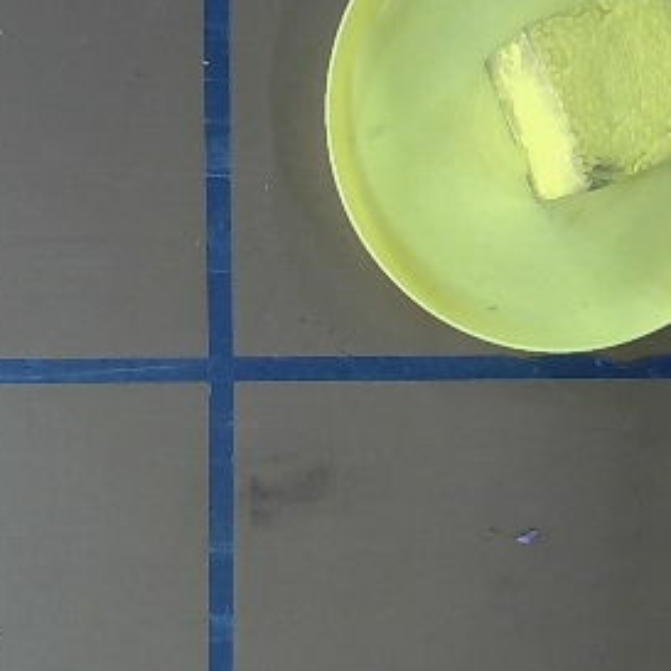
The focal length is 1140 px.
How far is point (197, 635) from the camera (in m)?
0.47
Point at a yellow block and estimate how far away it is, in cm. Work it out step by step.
Position in the image: (613, 84)
Endpoints: (579, 6), (638, 173)
Apparent size = sqrt((638 - 579)^2 + (173 - 6)^2) = 177 px
Real size ≈ 6.0 cm
Depth = focal length * real size / apparent size = 1140 * 6.0 / 177 = 38.6 cm
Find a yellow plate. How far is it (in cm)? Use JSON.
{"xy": [431, 138], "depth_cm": 44.7}
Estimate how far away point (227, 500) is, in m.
0.46
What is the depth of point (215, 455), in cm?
46.0
